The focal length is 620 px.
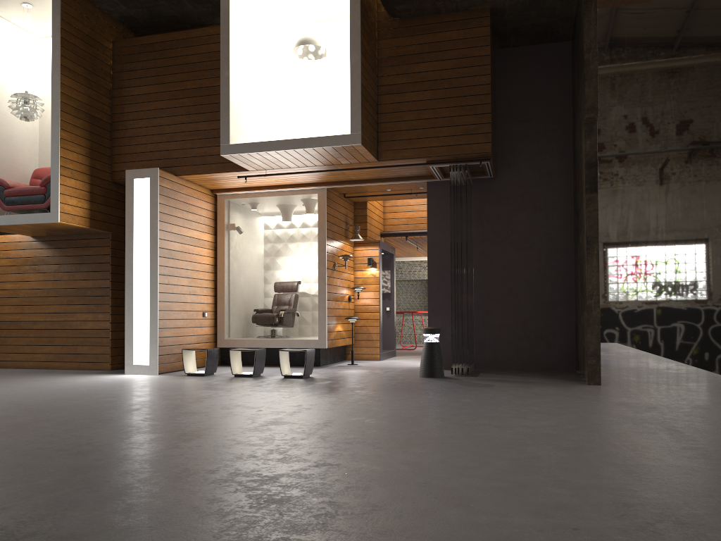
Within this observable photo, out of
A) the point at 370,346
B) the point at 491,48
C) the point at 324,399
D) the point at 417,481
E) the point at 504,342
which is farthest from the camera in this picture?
the point at 370,346

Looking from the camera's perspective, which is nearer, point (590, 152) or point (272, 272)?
point (590, 152)

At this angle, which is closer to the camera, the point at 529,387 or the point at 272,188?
the point at 529,387

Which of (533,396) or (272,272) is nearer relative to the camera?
(533,396)

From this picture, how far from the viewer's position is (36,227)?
950 centimetres

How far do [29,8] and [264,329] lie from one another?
6.63m

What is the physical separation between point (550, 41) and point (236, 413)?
7.66 m

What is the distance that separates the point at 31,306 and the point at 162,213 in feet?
10.1

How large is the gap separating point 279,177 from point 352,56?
8.24 feet

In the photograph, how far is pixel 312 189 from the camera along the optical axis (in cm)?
1052

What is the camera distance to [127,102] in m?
10.0

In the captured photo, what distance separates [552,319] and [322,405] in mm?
4985

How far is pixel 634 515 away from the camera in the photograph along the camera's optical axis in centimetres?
261

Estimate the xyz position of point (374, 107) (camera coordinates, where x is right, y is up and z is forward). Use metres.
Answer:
(0.19, 2.73, 8.77)

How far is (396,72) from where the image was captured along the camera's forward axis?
8881 millimetres

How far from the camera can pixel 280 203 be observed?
11.3 meters

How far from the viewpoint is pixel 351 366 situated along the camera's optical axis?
10583 mm

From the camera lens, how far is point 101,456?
3.78 meters

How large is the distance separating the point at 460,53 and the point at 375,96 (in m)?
1.30

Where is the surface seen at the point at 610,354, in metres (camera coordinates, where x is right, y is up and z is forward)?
(5.40, -1.14, 13.47)

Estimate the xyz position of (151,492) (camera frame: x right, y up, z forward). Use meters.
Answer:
(-1.00, -0.92, 2.99)

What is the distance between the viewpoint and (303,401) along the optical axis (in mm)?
6244

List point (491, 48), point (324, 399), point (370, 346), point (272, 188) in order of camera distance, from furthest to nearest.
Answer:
point (370, 346)
point (272, 188)
point (491, 48)
point (324, 399)
